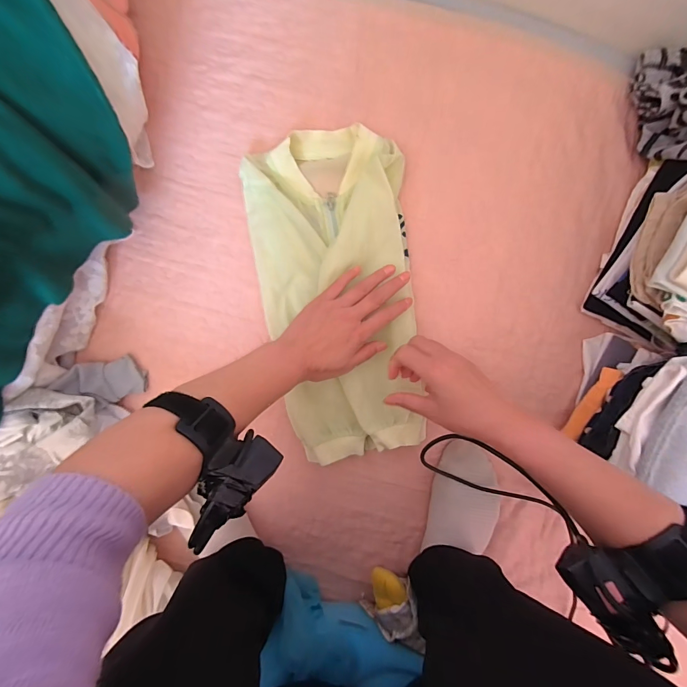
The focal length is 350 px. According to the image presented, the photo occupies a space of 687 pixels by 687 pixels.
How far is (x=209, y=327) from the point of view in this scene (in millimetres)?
464

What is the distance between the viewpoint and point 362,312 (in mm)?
393

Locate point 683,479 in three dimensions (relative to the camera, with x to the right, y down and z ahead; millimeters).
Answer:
(321, 128, 328)

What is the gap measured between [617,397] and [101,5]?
686mm

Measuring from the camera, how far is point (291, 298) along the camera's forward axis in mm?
443

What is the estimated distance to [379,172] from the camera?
0.41m

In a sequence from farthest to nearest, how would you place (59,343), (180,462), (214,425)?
1. (59,343)
2. (214,425)
3. (180,462)

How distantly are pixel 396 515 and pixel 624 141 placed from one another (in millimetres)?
563

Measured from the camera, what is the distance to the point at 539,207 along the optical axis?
44.2cm

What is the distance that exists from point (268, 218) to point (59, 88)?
211mm

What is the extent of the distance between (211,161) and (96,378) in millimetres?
317

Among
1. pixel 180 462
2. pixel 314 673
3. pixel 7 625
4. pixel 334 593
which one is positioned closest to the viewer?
pixel 7 625

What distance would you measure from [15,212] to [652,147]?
0.68 m

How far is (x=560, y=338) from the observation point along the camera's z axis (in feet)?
1.48

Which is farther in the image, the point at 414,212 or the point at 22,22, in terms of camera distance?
the point at 414,212

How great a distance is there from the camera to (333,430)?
0.43m

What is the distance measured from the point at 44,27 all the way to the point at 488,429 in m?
0.49

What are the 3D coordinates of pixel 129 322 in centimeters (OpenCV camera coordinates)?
(-28.8, -2.9, 46.7)

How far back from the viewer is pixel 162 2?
43.6 centimetres

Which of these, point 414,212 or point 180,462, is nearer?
point 180,462

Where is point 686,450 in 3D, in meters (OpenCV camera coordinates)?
(0.323, 0.100, 0.327)

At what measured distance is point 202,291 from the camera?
1.504ft

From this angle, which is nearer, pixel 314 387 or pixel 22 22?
pixel 22 22
